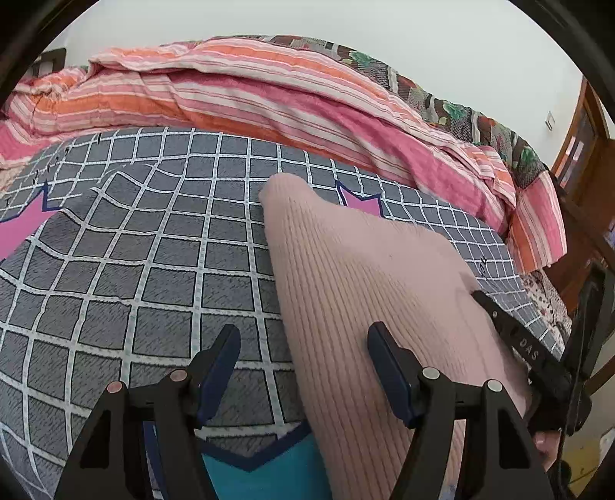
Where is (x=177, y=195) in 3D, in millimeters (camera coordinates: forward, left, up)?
(229, 142, 81)

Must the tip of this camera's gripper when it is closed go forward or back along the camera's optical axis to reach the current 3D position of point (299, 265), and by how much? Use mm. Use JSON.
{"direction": "forward", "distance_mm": 20}

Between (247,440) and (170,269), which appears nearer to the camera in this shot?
(247,440)

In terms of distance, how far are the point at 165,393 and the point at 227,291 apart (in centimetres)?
10.4

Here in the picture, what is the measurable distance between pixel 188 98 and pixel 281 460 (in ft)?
1.49

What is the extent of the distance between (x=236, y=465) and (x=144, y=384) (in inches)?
2.50

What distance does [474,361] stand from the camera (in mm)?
113

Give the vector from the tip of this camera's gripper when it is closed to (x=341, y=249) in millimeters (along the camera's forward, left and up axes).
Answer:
(33, -26, 47)

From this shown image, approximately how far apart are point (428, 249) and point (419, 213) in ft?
0.65

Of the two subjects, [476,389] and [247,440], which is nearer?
[476,389]

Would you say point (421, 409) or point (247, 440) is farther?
point (247, 440)

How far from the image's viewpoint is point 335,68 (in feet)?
1.04

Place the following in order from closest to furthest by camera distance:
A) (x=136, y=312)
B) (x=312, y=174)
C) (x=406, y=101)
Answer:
(x=136, y=312) → (x=312, y=174) → (x=406, y=101)

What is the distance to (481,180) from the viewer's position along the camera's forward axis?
1.340ft

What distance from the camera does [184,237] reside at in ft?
0.62

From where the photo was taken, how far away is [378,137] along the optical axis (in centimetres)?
34.9

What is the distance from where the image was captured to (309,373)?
110 millimetres

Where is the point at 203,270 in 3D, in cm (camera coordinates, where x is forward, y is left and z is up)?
(16.9, 7.6, -0.2)

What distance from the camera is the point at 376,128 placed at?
0.34m

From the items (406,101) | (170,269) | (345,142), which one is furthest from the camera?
(406,101)

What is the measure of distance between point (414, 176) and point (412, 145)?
5.9 cm

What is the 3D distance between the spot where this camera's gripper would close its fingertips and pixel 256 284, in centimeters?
6.2

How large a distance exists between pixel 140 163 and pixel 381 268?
0.32 meters

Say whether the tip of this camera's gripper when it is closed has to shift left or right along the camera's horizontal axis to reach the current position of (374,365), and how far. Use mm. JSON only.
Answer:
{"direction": "right", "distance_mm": 33}

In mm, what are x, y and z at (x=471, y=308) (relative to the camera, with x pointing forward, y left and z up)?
(165, -145, -36)

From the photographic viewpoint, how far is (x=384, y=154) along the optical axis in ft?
1.21

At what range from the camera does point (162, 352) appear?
0.11 meters
